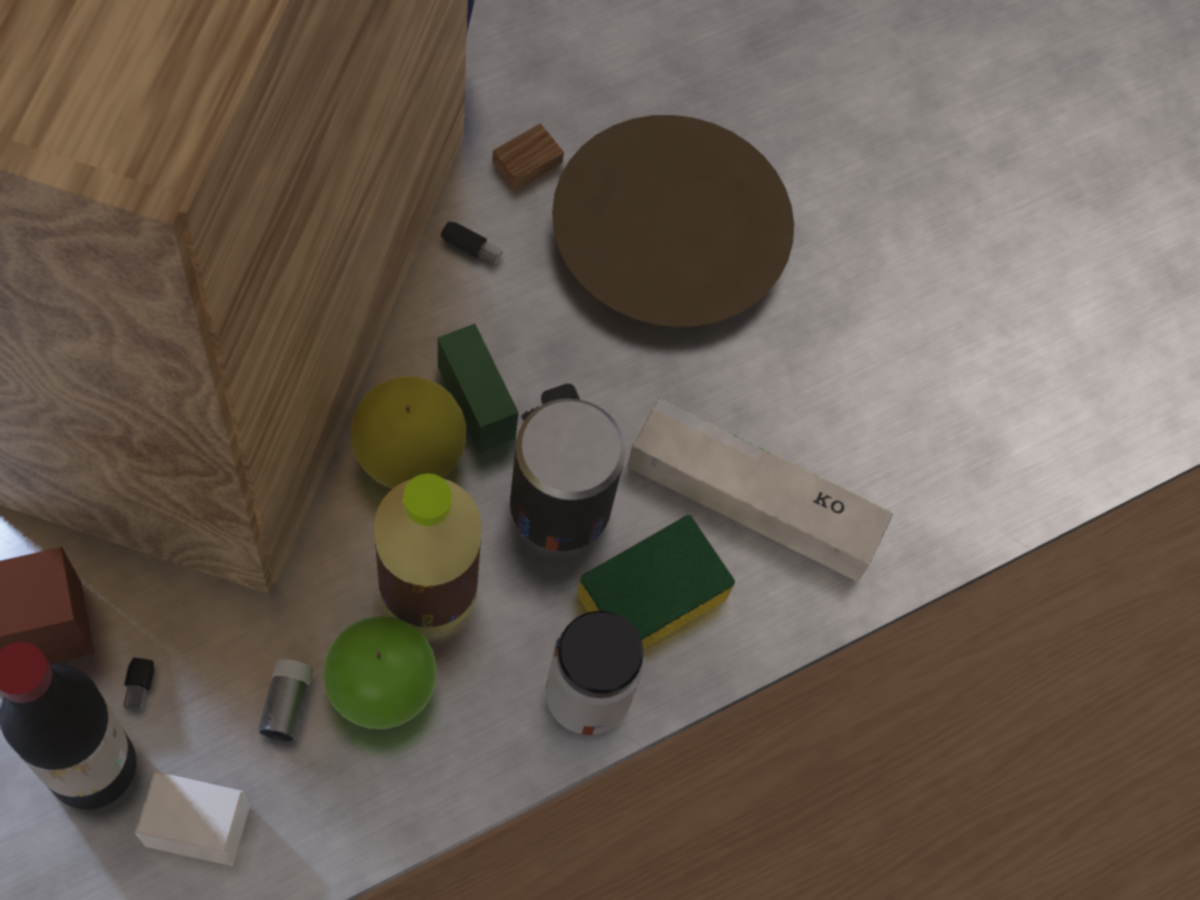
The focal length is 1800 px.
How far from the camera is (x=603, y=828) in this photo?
1850mm

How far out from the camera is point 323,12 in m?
0.911

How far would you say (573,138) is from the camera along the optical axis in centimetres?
143.1

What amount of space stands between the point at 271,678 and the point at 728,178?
52.7 centimetres

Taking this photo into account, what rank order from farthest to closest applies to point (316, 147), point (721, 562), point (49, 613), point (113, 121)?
point (721, 562)
point (49, 613)
point (316, 147)
point (113, 121)

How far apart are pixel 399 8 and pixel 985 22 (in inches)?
24.88

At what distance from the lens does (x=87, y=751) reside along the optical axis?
1.084 meters

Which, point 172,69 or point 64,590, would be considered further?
point 64,590

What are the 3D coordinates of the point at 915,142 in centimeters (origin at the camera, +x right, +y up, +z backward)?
(25.6, 24.9, -145.7)

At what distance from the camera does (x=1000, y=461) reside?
53.20 inches

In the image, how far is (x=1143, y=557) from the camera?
202.2 cm

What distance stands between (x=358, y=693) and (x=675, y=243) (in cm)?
44.4

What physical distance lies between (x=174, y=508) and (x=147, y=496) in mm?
19

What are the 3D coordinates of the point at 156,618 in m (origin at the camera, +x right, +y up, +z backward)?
(-0.308, -0.117, -1.248)

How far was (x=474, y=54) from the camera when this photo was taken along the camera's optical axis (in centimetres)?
145.4

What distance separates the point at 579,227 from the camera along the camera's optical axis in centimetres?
138.5

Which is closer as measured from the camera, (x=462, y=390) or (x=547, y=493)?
(x=547, y=493)

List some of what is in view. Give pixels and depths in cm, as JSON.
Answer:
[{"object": "block", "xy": [193, 818], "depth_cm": 114.9}, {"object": "plate", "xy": [673, 220], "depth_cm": 140.4}]
